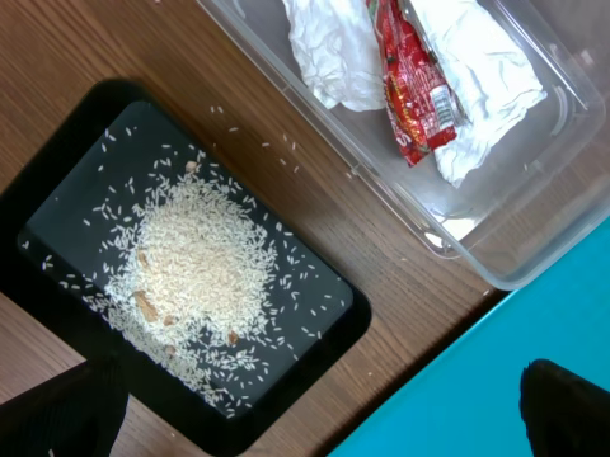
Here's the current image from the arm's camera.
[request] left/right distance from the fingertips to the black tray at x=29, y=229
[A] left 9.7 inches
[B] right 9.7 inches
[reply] [A]
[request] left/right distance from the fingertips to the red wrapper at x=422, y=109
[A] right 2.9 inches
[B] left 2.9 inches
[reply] [A]
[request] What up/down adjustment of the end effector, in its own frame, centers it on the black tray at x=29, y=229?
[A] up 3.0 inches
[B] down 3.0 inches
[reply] [B]
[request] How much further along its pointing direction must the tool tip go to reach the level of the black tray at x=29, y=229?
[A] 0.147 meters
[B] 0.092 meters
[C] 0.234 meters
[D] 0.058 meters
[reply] [C]
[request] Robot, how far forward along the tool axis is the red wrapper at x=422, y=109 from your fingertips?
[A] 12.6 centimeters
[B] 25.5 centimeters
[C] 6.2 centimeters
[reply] [B]
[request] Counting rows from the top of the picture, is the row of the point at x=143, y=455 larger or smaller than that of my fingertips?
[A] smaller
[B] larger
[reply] [B]
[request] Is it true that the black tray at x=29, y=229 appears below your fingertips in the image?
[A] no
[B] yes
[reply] [A]
